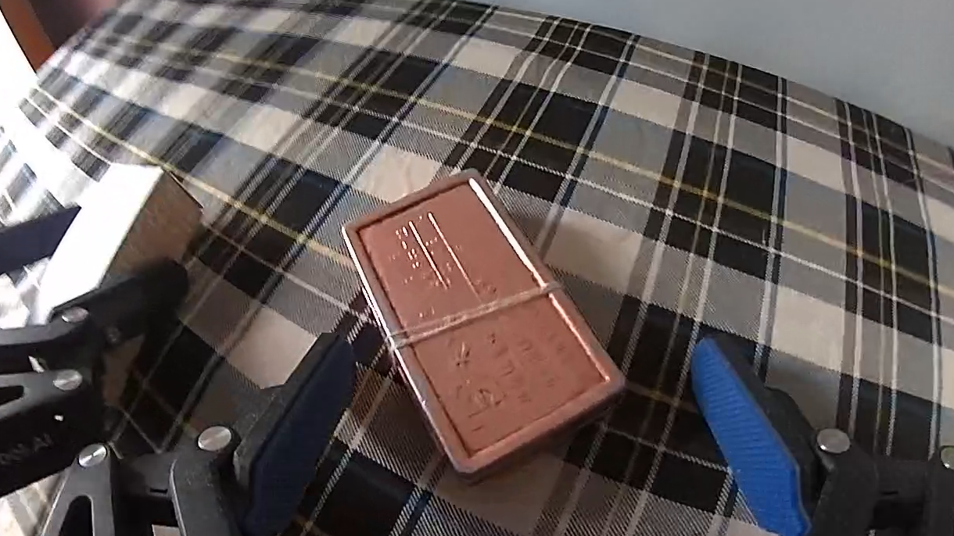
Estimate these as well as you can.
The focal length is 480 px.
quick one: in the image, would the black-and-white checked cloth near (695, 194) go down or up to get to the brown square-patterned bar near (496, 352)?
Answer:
Down.
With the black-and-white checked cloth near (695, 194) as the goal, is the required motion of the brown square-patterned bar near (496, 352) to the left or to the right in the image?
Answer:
Right.
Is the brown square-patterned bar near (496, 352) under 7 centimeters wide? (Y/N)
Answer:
Y.
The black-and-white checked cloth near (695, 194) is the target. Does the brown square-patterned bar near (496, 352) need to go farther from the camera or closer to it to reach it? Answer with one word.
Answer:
Farther.
